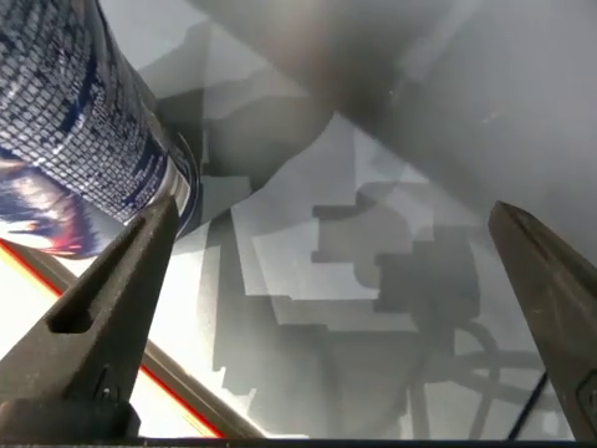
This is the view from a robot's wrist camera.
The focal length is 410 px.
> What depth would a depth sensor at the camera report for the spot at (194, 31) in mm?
204 mm
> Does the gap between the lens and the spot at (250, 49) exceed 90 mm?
yes
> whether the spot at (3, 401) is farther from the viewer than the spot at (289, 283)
no
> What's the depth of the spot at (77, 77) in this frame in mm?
82 mm
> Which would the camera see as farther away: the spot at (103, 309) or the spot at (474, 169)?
the spot at (474, 169)
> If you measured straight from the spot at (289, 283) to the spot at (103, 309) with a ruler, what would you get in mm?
110 mm
